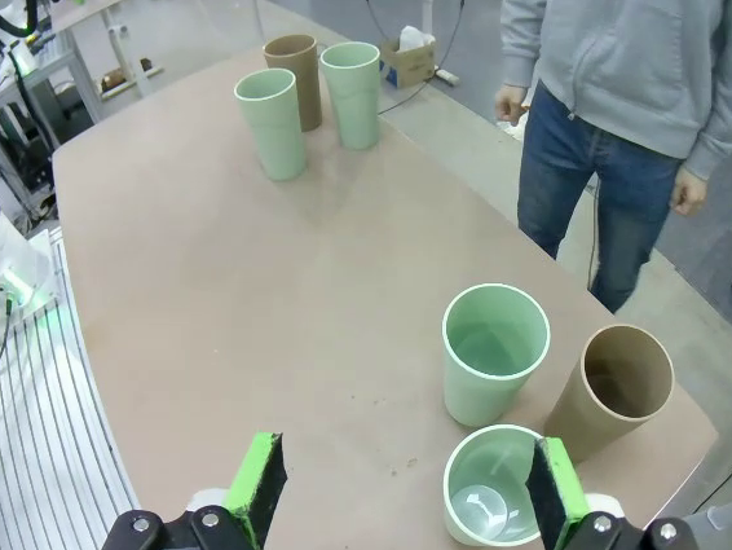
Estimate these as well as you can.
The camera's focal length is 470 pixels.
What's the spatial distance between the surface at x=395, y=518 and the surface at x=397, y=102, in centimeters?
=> 233.1 cm
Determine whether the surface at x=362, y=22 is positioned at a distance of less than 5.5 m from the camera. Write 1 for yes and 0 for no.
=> 1
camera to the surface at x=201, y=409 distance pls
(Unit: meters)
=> 0.510 m
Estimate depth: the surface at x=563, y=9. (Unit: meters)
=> 0.601 m
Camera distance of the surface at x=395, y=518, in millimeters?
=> 422 mm
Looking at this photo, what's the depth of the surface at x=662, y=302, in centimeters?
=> 155.6 cm
